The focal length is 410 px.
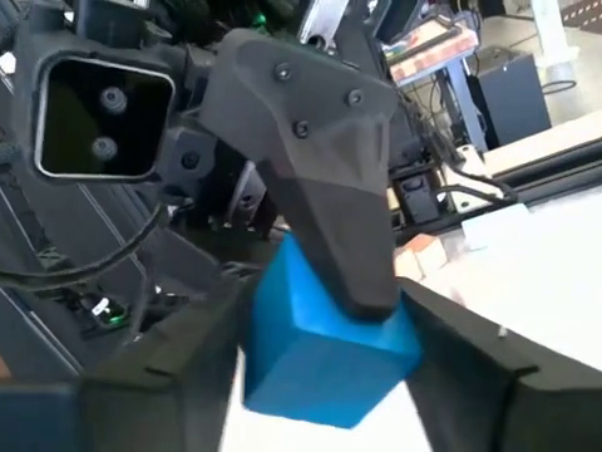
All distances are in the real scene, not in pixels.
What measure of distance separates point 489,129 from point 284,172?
1815mm

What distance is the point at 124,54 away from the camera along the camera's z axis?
124 mm

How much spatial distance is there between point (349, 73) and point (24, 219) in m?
0.739

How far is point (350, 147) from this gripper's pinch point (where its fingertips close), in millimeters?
41

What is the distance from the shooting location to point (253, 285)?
102 mm

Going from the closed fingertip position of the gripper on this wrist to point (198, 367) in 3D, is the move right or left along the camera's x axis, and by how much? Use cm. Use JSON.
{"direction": "left", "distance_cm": 2.0}

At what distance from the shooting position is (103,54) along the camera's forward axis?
119 mm

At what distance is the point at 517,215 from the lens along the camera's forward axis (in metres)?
0.411

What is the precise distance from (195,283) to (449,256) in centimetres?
36.8

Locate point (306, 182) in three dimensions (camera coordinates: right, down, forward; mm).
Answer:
(1, -10, 98)

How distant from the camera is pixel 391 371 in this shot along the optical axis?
3.42 inches

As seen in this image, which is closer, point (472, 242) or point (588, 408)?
point (588, 408)

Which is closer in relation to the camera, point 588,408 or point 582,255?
point 588,408

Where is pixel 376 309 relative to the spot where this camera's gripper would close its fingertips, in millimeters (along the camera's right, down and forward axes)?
(11, -1, -25)

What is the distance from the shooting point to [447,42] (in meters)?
1.424

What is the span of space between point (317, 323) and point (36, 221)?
0.734 m

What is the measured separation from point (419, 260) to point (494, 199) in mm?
112

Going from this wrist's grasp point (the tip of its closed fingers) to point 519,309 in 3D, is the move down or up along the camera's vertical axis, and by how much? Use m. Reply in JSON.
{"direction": "down", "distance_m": 0.052}

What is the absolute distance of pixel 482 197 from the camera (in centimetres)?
46.7

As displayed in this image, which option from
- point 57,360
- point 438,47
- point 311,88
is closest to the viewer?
point 311,88

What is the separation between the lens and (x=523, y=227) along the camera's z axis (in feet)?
1.425

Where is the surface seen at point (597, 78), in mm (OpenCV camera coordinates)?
(1648, -820, 2330)

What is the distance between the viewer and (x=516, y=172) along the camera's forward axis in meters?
0.497

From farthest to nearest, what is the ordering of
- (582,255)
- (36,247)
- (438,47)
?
(438,47), (36,247), (582,255)

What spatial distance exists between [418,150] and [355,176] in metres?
0.375

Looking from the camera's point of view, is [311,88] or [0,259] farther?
[0,259]

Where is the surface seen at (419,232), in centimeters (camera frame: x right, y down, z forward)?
(14.1, 0.8, 49.4)
